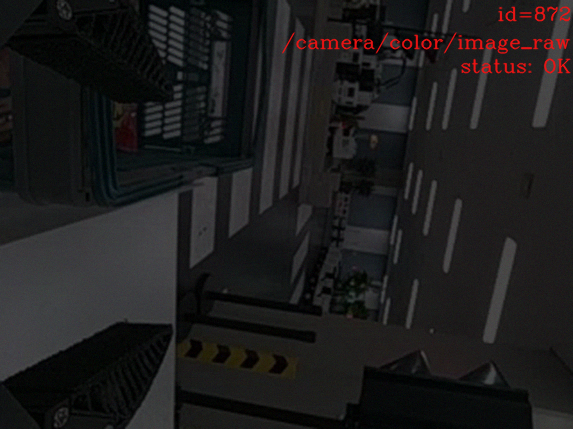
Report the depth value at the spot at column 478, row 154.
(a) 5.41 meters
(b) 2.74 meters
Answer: a
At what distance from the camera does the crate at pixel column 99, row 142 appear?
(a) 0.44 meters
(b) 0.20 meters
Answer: b
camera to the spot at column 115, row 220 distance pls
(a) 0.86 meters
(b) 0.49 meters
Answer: b
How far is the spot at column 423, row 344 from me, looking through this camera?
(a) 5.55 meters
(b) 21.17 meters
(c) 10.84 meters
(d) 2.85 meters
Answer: d
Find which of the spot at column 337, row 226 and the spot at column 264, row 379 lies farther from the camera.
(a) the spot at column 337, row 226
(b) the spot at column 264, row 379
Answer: a
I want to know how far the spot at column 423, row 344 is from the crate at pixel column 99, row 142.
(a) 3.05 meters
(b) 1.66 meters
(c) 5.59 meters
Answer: a
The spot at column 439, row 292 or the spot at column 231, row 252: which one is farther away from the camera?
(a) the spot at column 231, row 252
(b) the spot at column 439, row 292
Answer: b
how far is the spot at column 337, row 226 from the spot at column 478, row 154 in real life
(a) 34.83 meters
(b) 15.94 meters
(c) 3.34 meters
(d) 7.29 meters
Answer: d
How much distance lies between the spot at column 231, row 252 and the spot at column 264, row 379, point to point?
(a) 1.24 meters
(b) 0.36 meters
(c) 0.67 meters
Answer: a
